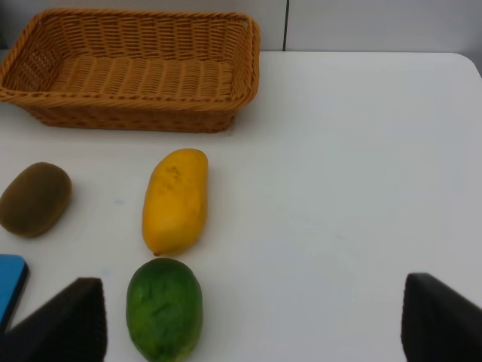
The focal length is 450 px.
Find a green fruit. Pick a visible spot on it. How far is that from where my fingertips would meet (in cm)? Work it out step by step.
Where the fingertips would meet: pixel (257, 300), depth ~ 12.0 cm
Green fruit: pixel (165, 308), depth ~ 32.4 cm
Ahead = object depth - fingertip depth = 32.4 - 12.0 = 20.4 cm
Right of the fingertips ~ -5.7 cm
Down from the fingertips ~ 5.7 cm
Straight-line distance = sqrt(ahead**2 + right**2 + down**2) = sqrt(20.4**2 + (-5.7)**2 + 5.7**2) = 21.9 cm
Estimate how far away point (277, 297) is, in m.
0.399
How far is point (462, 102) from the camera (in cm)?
56.5
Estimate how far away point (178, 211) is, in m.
0.401
